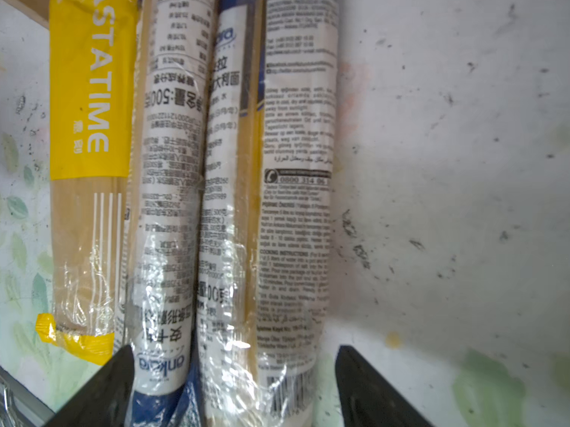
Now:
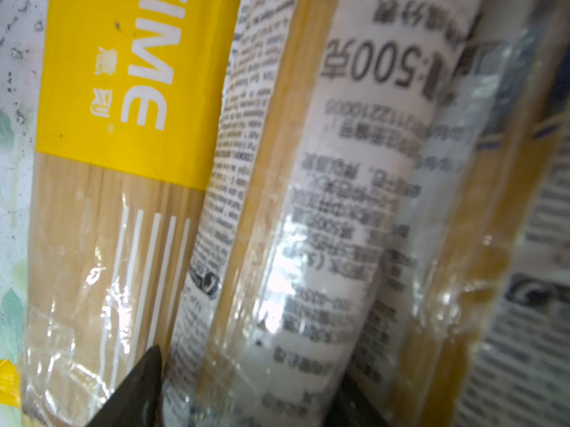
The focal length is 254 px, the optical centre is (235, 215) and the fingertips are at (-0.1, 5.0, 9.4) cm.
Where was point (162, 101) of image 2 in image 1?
[105, 138]
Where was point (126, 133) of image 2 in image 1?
[91, 157]
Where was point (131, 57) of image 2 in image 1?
[88, 121]
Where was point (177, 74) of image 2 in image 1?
[111, 123]
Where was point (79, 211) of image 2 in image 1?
[74, 204]
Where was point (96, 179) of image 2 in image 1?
[80, 185]
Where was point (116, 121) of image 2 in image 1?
[86, 153]
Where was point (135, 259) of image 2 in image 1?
[103, 219]
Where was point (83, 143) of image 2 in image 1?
[72, 168]
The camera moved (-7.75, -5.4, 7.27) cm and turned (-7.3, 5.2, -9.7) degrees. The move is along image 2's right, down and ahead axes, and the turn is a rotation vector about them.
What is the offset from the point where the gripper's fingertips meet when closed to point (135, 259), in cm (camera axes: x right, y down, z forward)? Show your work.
Same point in image 1: (103, 219)
Lens distortion: small
Corrected for the turn = (103, 219) rotated by (7.3, -5.2, 9.7) degrees = (75, 160)
Disparity in y = 160 - 259 = -99 px
Pixels from centre = 160 - 215 = -55 px
Depth = (focal length * move down - pixels from centre * move ahead) / disparity = (254 * (-5.4) - (-55) * 7.27) / (-99) = (-1371.6 - (-399.85)) / (-99) = -971.75 / (-99) = 9.8 cm
Right of the camera = (x - centre x) * depth / focal length = (135 - 235) * 9.8 / 254 = -3.9 cm
Down from the camera = (y - centre y) * depth / focal length = (259 - 215) * 9.8 / 254 = 1.7 cm
Offset = (right, down, depth) - fingertips = (-3.9, 1.7, 9.8) - (-0.1, 5.0, 9.4) = (-3.8, -3.3, 0.4) cm
Would closing now pinch that exact spot? no
